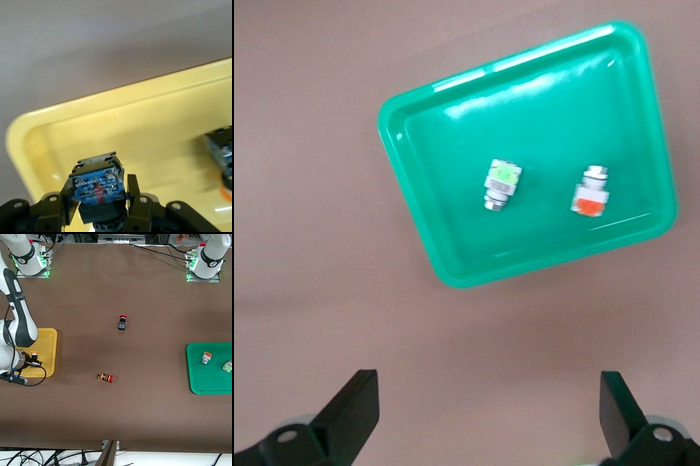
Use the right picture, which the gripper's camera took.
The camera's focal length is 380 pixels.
To reach the tray at pixel (443, 127), the hand has to go left.
To aim directly at the tray at pixel (443, 127), the end effector must shift, in its own camera frame, up.
